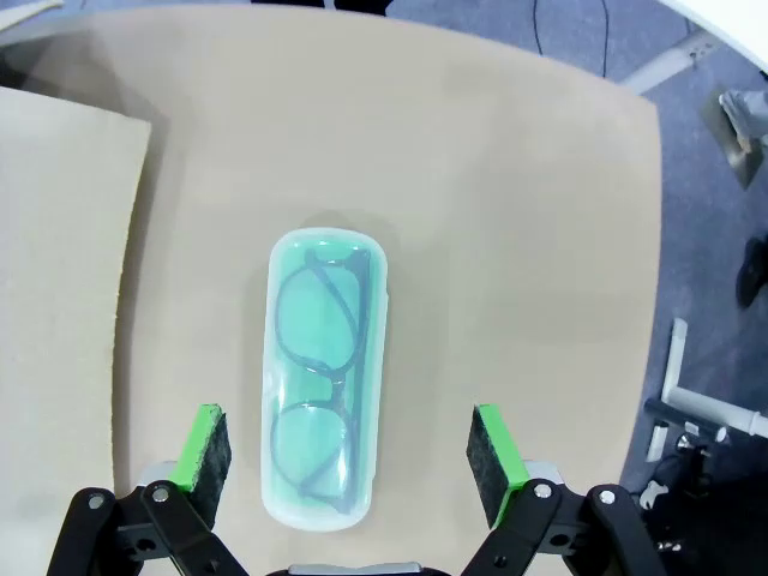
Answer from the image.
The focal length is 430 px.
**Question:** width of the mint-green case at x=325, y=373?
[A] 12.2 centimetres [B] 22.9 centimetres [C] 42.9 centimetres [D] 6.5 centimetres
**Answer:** [D]

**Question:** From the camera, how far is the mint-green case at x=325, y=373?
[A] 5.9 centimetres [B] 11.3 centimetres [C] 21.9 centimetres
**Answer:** [C]

